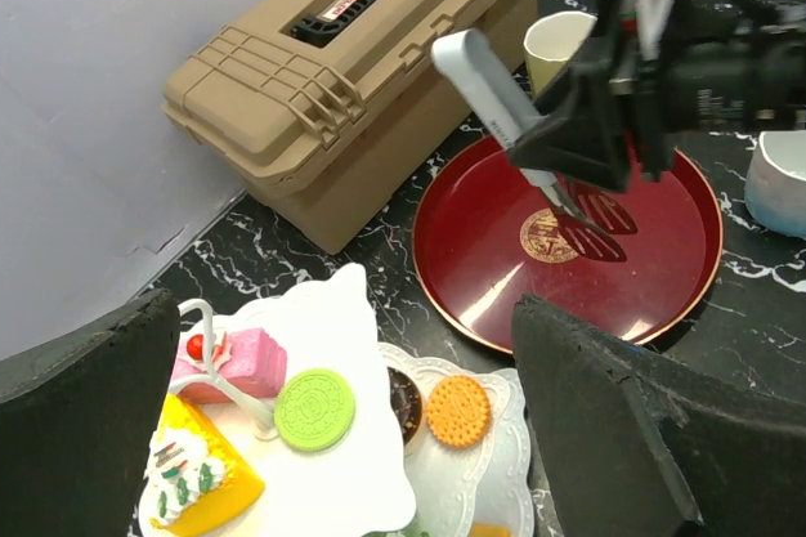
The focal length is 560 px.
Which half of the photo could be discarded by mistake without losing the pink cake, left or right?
right

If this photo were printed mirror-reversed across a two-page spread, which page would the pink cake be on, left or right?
right

